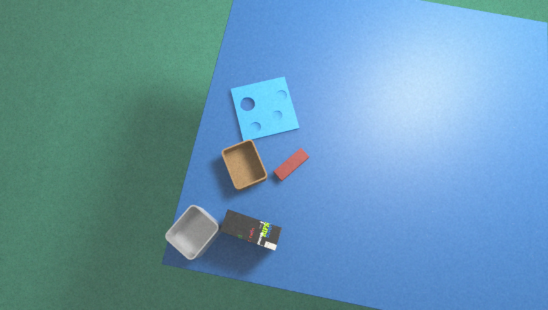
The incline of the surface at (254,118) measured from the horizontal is 1°.
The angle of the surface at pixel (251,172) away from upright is 90°.
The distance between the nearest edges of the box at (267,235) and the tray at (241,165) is 62 millimeters.
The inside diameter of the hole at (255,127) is 33 millimeters.
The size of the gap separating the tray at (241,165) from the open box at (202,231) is 102 millimeters.
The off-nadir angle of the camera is 14°.
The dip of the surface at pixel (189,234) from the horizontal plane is 0°.
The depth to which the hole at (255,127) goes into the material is 7 millimeters.
